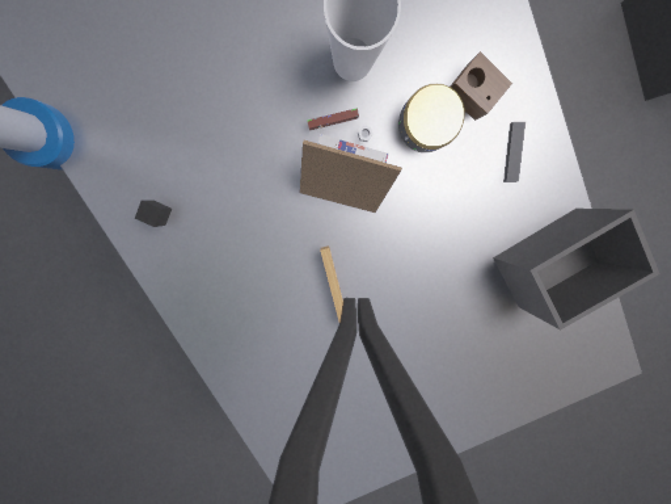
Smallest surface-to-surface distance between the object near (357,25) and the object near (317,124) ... 0.038 m
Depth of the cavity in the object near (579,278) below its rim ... 0.076 m
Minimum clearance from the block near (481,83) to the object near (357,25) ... 0.109 m
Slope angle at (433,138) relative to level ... 1 degree
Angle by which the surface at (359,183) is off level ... 59 degrees
